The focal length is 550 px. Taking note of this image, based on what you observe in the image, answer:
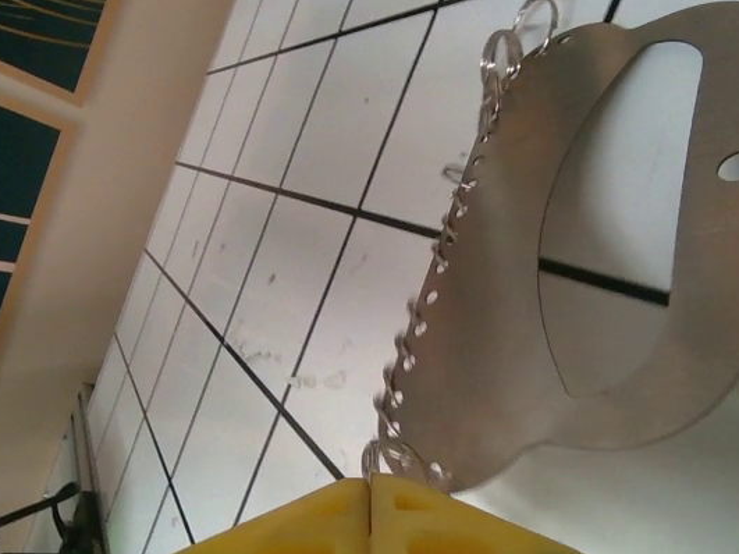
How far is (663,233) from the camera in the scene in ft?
0.449

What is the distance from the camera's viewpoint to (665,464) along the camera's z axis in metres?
0.119

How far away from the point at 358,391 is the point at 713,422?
0.421 feet

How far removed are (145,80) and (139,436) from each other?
411 millimetres

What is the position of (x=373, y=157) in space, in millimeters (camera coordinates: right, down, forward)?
(2, -55, 260)

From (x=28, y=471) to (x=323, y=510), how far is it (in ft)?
2.460

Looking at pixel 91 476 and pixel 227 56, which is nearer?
pixel 91 476

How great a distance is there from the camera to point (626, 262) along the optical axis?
0.142 metres

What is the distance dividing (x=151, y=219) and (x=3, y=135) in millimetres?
169

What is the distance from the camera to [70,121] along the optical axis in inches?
23.75

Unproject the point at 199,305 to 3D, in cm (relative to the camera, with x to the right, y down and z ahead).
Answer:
(-12.5, 2.1, 40.1)

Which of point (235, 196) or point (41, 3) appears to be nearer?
point (235, 196)

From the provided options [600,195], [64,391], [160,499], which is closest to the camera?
[600,195]

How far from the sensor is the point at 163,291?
48.9 cm

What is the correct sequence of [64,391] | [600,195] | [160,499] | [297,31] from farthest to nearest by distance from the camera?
[64,391], [297,31], [160,499], [600,195]

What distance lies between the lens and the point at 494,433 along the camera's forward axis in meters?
0.155

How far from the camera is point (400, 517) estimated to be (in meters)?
0.073

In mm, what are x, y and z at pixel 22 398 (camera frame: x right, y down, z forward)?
(-417, 146, 640)

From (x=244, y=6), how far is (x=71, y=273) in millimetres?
356

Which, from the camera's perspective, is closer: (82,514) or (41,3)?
(82,514)

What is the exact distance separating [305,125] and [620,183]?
225 millimetres

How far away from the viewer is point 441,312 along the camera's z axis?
184 mm

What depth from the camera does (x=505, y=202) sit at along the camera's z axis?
0.590 feet
